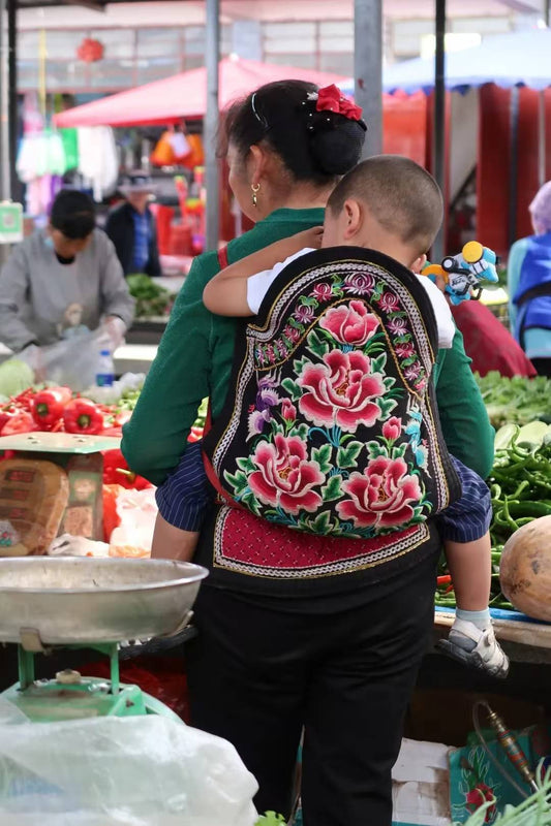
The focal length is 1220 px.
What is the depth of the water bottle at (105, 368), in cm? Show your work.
Opposite edges: (105, 349), (105, 387)
True size ≈ 20.3 cm
Size in pixels = 387 - 349 = 38 px
Depth = focal length · true size / size in pixels = 1220 · 20.3 / 38 = 651.7 cm
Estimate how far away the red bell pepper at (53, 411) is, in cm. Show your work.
Opposite edges: (52, 387), (52, 431)
True size ≈ 16.3 cm
Size in pixels = 431 - 387 = 44 px
Depth = focal length · true size / size in pixels = 1220 · 16.3 / 44 = 452.0 cm
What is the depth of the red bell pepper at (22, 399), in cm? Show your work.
Opposite edges: (31, 387), (26, 411)
True size ≈ 9.8 cm
Size in pixels = √((31 - 26)² + (411 - 387)²) = 25 px
Depth = focal length · true size / size in pixels = 1220 · 9.8 / 25 = 478.2 cm
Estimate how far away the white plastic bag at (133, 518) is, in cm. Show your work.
Opposite edges: (139, 491), (128, 557)
True size ≈ 20.6 cm
Size in pixels = √((139 - 128)² + (557 - 491)²) = 67 px
Depth = focal length · true size / size in pixels = 1220 · 20.6 / 67 = 375.1 cm
